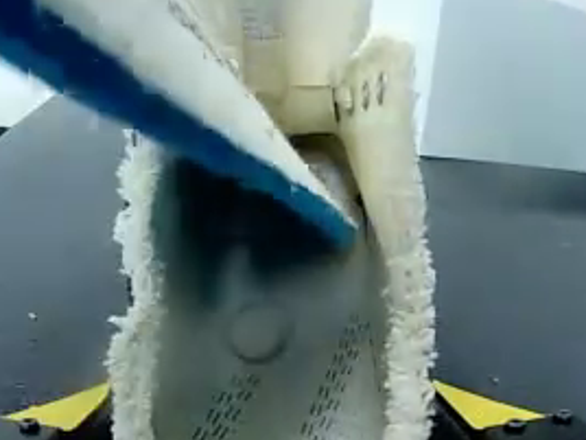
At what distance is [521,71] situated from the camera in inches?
12.20

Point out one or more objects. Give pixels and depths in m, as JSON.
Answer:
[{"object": "tongue", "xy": [296, 14], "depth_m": 0.185}]

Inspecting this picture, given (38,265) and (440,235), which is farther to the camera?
(440,235)

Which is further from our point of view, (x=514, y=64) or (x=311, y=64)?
(x=514, y=64)

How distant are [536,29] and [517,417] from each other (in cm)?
30.8

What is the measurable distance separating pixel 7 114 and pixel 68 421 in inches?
67.28

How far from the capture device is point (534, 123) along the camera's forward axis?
333 millimetres

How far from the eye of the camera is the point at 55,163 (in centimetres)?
28.8

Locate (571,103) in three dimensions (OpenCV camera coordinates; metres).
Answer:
(0.233, -0.097, 0.325)

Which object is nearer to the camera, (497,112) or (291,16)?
(291,16)

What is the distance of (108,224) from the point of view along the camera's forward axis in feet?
0.720

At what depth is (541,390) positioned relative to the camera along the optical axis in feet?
0.462

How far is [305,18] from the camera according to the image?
18.2 centimetres

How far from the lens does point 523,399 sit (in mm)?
137

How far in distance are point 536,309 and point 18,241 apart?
0.247 meters

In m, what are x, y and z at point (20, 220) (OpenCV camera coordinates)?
(-0.145, -0.001, 0.216)

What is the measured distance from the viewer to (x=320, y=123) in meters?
0.198

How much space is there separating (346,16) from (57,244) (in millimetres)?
165
